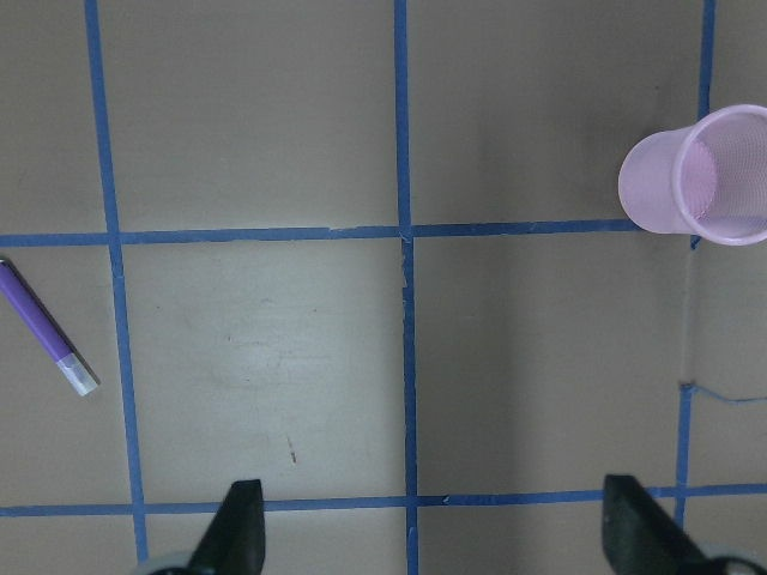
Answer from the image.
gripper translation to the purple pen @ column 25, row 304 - left 312 mm, up 11 mm and forward 297 mm
